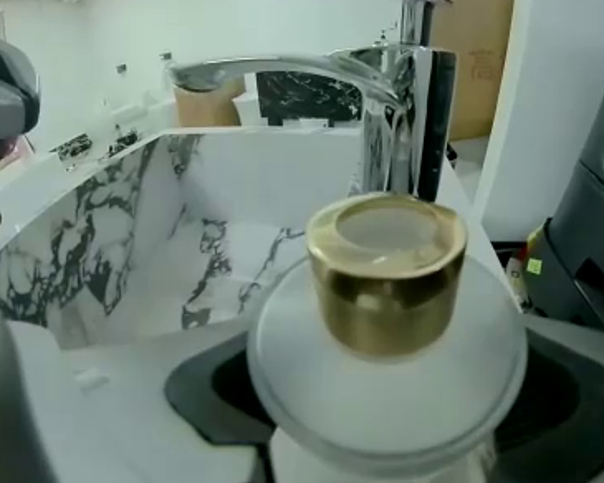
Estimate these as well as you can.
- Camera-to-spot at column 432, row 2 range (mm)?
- 60 millimeters
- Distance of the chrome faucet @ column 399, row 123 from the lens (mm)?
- 90 millimeters
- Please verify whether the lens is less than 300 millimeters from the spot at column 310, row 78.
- No
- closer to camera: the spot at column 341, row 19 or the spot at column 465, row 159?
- The spot at column 465, row 159
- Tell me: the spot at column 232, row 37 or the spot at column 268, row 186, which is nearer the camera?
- The spot at column 268, row 186
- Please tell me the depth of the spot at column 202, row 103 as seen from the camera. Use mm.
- 2627 millimeters
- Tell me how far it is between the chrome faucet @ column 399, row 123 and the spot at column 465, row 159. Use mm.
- 997 millimeters
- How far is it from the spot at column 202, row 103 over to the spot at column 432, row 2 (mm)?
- 3167 millimeters
